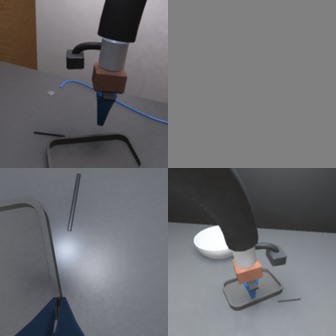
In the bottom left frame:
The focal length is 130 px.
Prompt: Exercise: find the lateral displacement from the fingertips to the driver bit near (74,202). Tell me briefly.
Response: Estimate: 1.4 cm right.

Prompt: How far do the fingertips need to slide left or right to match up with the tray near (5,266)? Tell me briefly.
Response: Just about 6.8 cm left.

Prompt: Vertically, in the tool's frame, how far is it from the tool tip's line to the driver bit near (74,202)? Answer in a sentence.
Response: Jog 9.9 cm up.

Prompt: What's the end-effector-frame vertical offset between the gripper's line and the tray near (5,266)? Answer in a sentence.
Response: Moving 2.4 cm up aligns it.

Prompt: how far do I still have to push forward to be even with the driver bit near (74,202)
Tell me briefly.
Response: Around 4.3 cm forward.

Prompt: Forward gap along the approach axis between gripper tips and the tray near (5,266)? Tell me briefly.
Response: About 3.9 cm along the axis.

